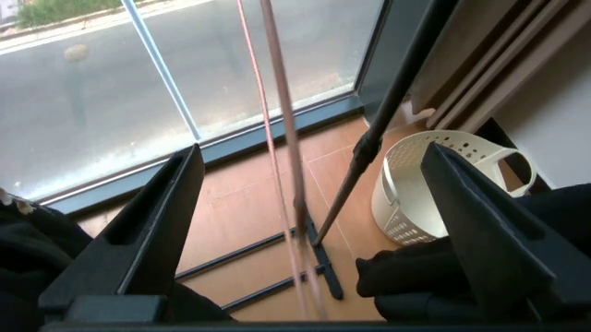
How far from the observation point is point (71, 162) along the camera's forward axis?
1.104 metres

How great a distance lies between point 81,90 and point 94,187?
1.501 ft

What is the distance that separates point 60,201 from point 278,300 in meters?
0.916

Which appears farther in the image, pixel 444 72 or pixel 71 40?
pixel 444 72

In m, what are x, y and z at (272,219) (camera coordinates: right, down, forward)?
(-0.080, 0.203, 1.156)

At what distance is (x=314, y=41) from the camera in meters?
1.073

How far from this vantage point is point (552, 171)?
105.6 cm

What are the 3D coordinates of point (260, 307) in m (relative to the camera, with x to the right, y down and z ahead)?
(-0.113, 0.488, 1.026)

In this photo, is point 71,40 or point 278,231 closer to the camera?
point 71,40

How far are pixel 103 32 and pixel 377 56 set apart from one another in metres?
0.889

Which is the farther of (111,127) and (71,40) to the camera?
(111,127)

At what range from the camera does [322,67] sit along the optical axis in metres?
1.208

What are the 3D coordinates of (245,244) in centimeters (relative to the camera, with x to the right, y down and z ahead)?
(-17.9, 29.1, 110.8)

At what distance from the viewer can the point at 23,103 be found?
82.7 centimetres

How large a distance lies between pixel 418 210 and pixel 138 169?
1.130 metres

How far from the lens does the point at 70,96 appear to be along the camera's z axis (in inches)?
34.40

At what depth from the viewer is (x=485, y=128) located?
4.109 feet

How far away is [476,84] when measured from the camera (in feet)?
3.390

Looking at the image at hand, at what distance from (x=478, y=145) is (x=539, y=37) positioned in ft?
1.124

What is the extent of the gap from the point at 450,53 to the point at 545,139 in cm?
45.4

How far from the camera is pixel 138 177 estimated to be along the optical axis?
3.922 ft
